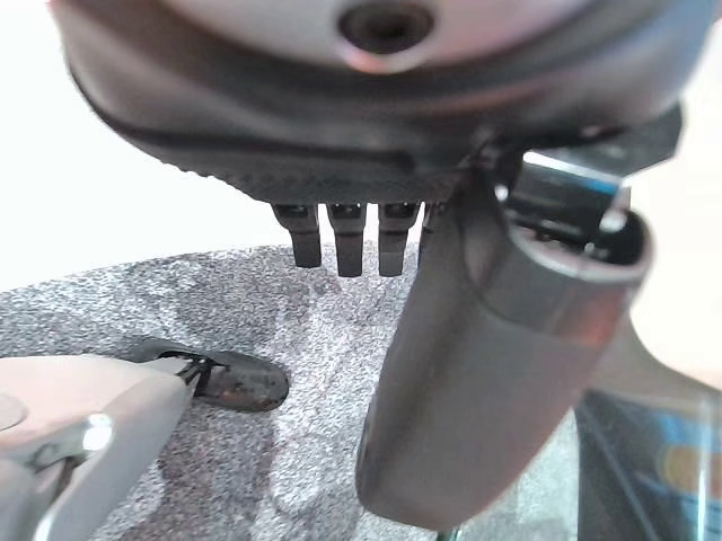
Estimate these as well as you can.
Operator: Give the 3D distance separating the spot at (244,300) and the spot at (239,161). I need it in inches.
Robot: 16.3 in
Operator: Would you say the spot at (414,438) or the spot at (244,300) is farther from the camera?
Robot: The spot at (244,300)
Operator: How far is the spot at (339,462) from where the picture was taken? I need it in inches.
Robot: 18.3 in
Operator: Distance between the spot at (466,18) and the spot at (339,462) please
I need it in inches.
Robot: 20.1 in
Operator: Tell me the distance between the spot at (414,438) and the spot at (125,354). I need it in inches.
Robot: 17.6 in
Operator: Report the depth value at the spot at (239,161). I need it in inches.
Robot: 2.4 in
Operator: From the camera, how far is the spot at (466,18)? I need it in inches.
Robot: 1.6 in
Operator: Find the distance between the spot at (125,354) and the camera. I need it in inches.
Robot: 15.5 in
